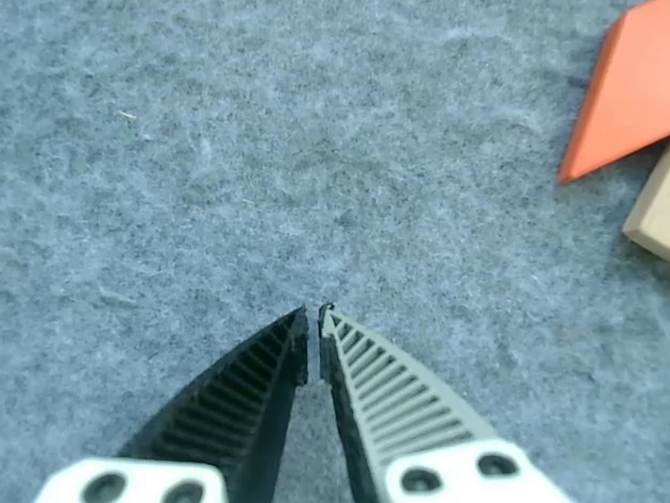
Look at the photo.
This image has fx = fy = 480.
What is the Euclidean distance between the orange parallelogram at (630, 93) and the spot at (239, 315)?
1. 97.3 cm
2. 24.1 cm
3. 12.0 cm
4. 48.5 cm
3.
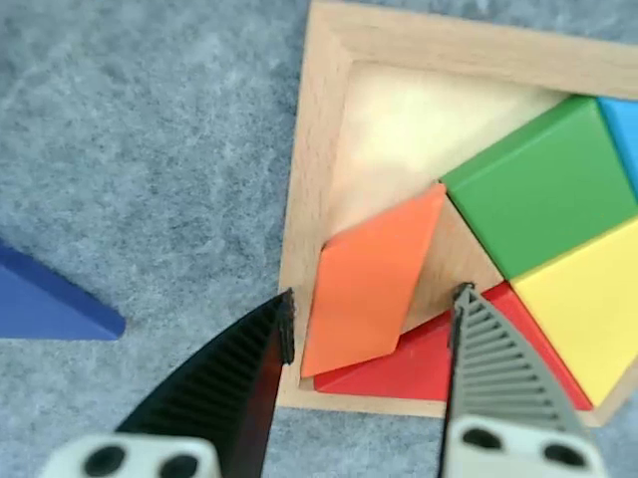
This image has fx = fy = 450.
What is the Euclidean distance between the tray floor at (419, 119) and the dark blue triangle at (45, 304)?
1. 5.5 cm
2. 10.9 cm
2.
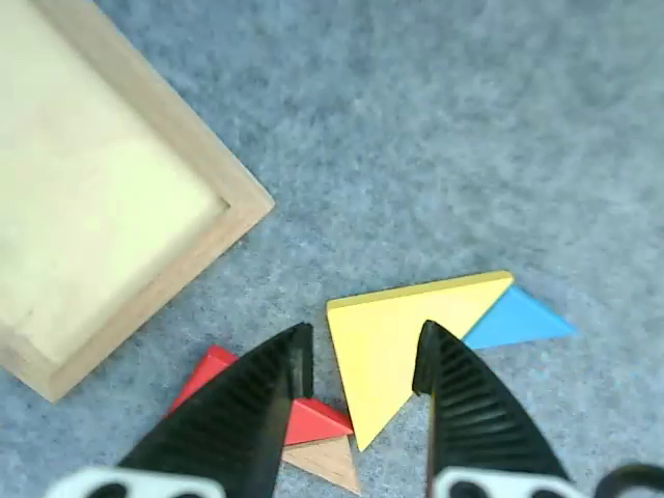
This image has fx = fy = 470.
What is the Euclidean distance between the yellow triangle at (399, 325) and the spot at (248, 291)?
1. 44.2 cm
2. 22.6 cm
3. 11.5 cm
4. 5.9 cm
4.
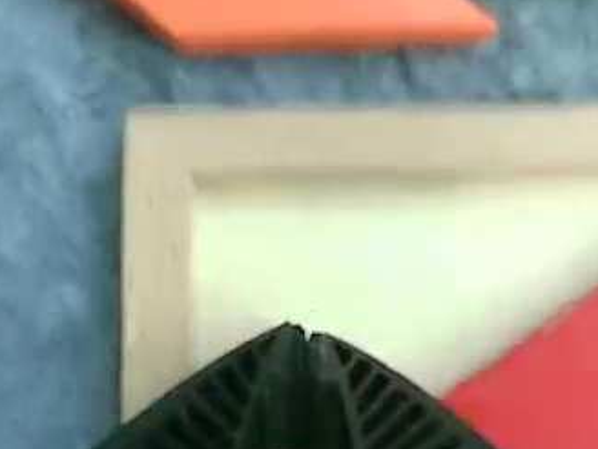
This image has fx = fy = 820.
What is the Euclidean distance between the spot at (192, 380) and the tray at (485, 139)?
1. 5.4 cm
2. 2.6 cm
3. 0.6 cm
4. 1.3 cm
1.
